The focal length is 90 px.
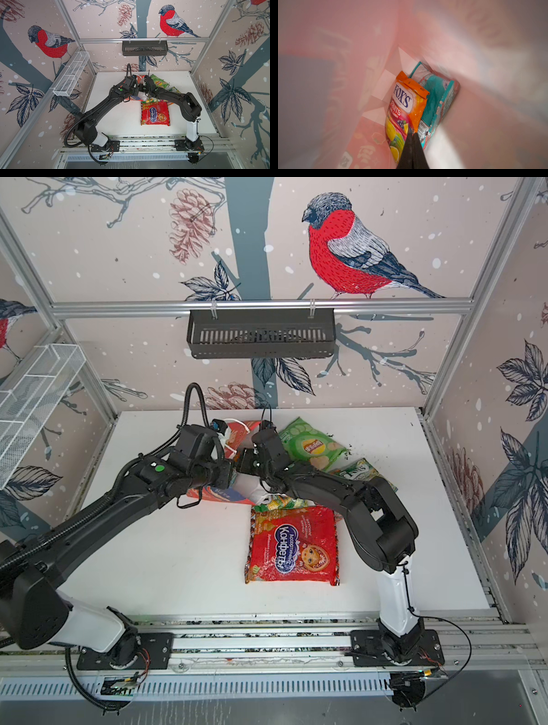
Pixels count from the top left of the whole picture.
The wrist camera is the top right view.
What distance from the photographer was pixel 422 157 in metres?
0.064

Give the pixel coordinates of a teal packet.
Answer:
(436, 99)

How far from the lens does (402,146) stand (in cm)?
19.5
